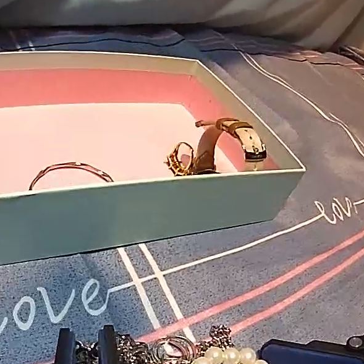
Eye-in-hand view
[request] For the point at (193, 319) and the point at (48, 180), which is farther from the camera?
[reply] the point at (48, 180)
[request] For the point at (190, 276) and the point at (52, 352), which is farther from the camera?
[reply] the point at (190, 276)
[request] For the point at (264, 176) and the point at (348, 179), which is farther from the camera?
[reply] the point at (348, 179)
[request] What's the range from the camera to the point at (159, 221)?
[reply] 21.0 cm
